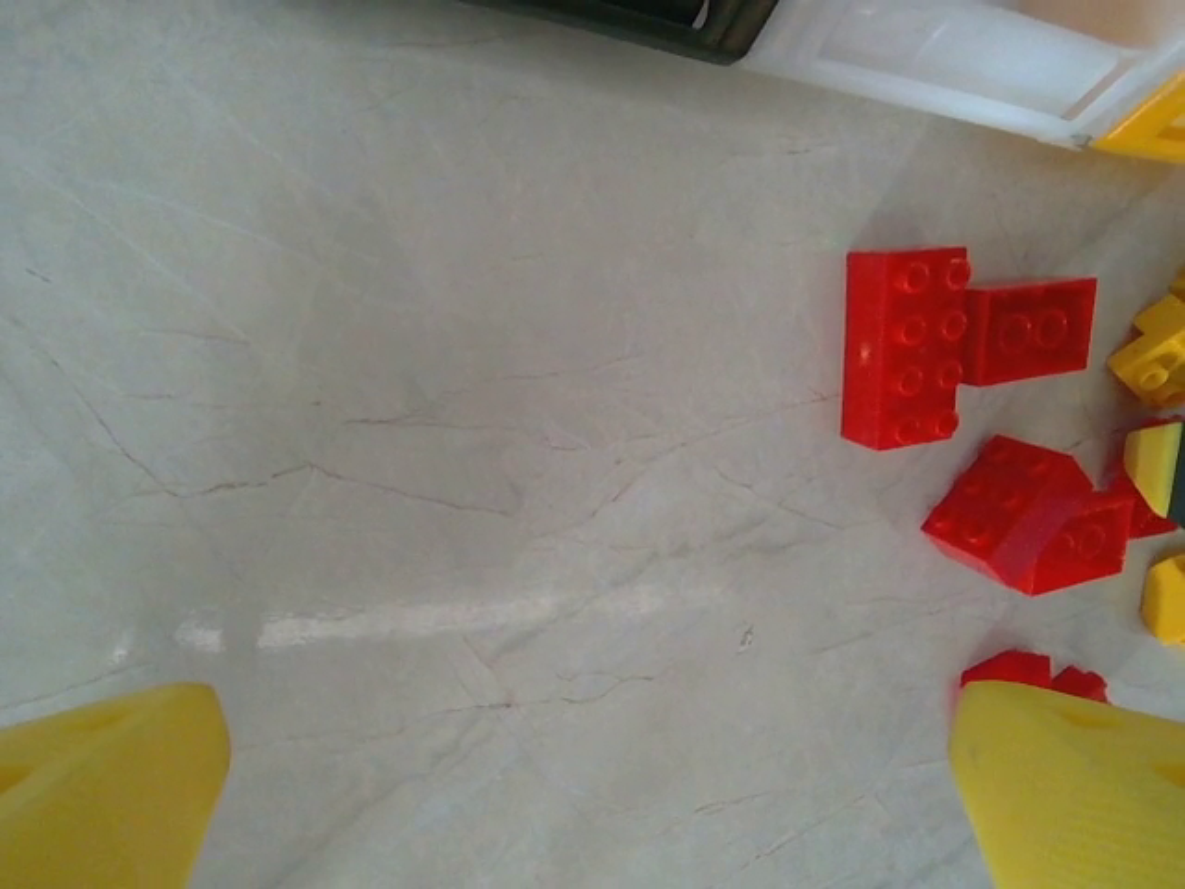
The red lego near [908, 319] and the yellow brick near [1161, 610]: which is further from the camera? Out of the red lego near [908, 319] and the yellow brick near [1161, 610], the one further from the camera is the yellow brick.
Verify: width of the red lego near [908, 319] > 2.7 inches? No.
